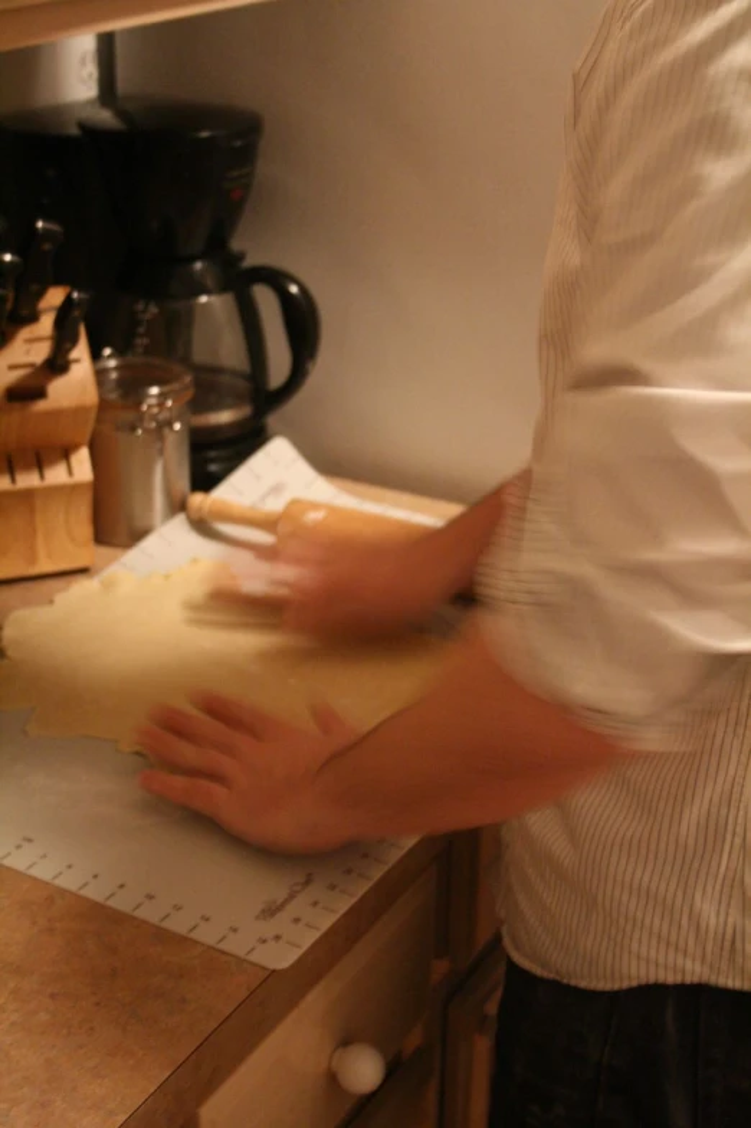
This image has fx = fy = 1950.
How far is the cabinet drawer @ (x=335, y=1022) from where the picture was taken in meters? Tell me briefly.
About 1.51 meters from the camera.

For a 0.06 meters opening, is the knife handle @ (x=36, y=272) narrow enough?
yes

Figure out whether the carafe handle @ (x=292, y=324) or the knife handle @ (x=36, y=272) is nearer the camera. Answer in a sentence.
The closer one is the knife handle.

